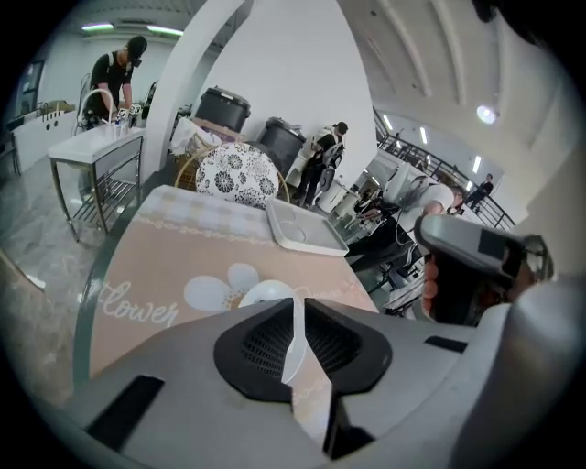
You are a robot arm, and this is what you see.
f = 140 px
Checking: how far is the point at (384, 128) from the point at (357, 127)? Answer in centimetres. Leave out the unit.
346.9
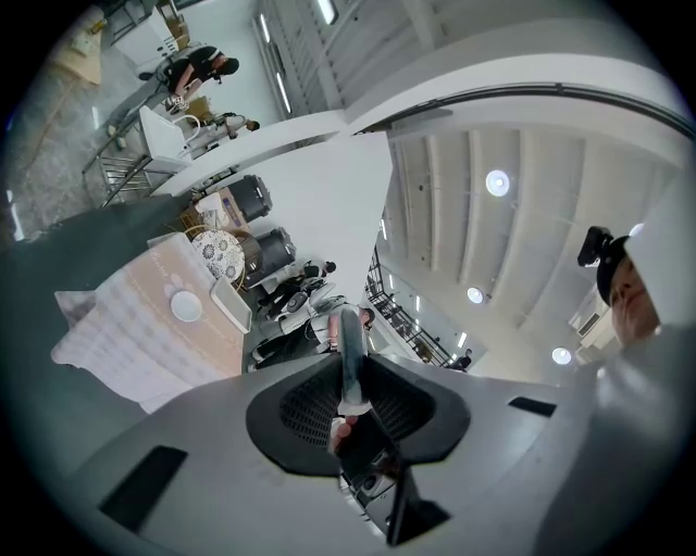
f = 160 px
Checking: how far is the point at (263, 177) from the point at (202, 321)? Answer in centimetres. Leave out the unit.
258.7
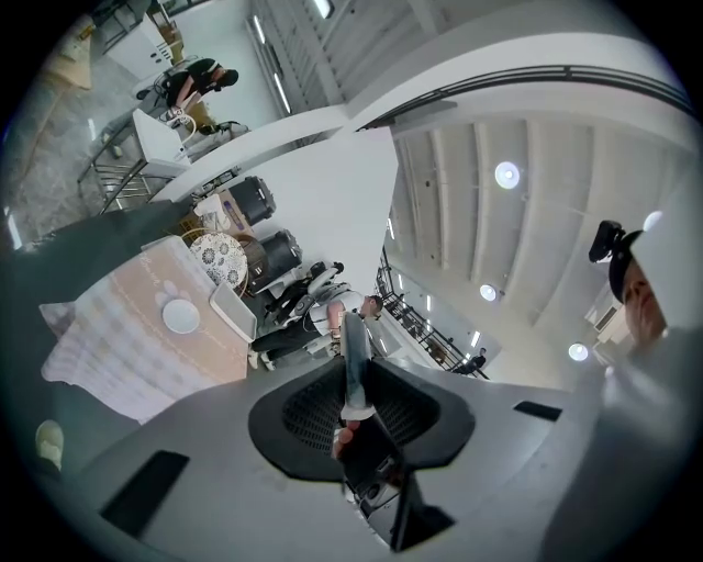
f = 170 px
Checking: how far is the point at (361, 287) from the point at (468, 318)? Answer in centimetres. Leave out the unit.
414.3
